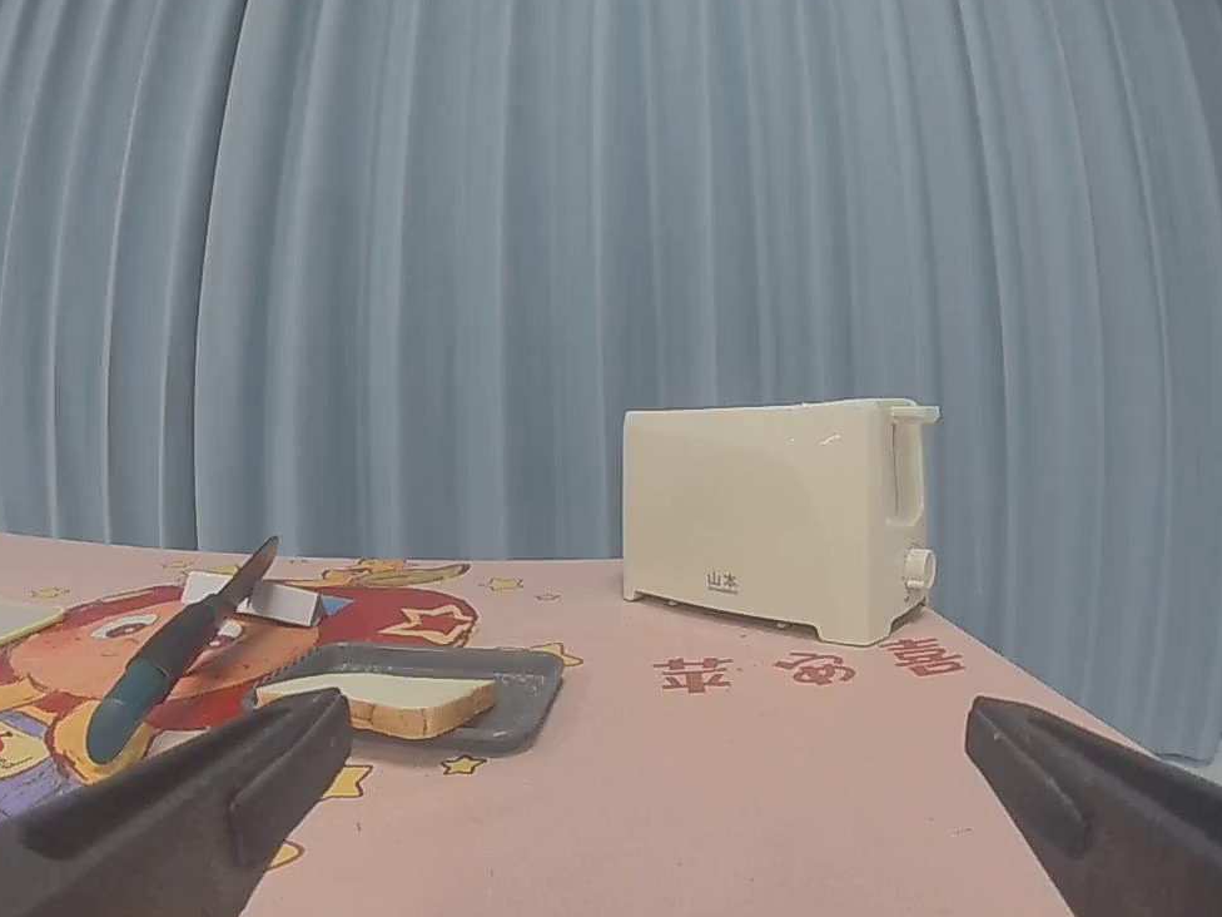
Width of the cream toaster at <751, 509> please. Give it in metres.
Around 0.148 m, I'd say.
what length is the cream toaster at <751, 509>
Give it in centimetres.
Around 23.1 cm long.
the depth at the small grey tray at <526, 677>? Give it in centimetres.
I'd estimate 35.4 cm.
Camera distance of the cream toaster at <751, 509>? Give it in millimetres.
It's roughly 446 mm from the lens.
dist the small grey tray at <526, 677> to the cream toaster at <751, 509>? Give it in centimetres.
Straight line: 18.8 cm.
